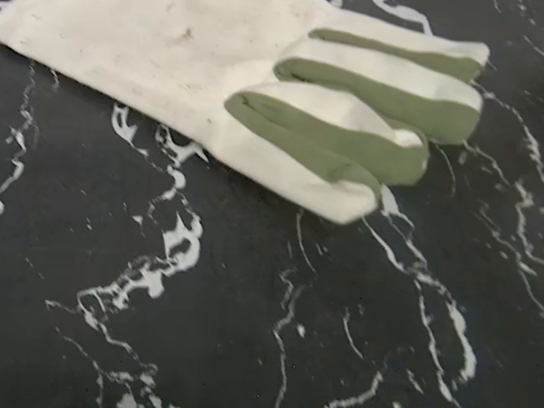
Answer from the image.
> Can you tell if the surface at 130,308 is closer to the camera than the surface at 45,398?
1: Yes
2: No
2
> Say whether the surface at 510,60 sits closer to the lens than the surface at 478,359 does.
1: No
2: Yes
1
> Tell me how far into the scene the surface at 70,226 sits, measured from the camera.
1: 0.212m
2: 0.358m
1
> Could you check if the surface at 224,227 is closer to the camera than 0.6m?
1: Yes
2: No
1
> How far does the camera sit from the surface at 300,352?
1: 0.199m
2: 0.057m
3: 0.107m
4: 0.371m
1
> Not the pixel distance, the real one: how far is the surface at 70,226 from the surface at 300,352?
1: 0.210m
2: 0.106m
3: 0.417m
2
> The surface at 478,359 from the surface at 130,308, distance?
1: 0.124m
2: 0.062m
1
